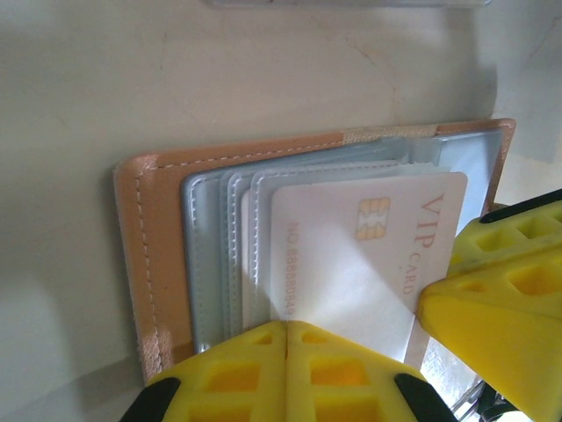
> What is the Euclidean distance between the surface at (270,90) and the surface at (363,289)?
2.3 inches
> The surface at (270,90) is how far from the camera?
3.2 inches
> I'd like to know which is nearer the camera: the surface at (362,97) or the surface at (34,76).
the surface at (34,76)
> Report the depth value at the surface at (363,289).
3.8 inches
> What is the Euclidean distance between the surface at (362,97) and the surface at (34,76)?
3.0 inches
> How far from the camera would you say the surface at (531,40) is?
5.7 inches
